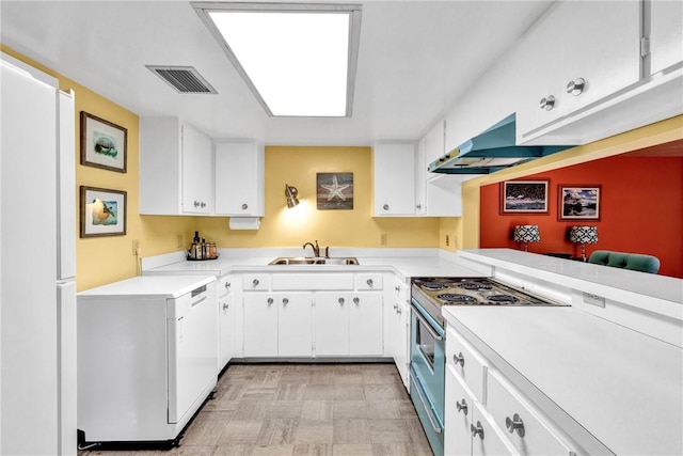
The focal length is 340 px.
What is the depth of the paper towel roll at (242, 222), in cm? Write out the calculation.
Edge pixels: (228, 223), (260, 223)
Real span ≈ 33.7 cm
Span in the image = 260 − 228 = 32 px
Depth = focal length × real span ÷ span in the image = 340 × 33.7 ÷ 32 = 358.1 cm
